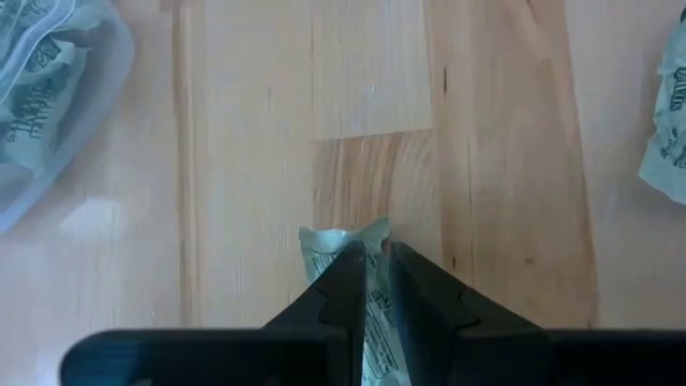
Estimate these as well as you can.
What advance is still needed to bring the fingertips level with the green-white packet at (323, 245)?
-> 10 mm.
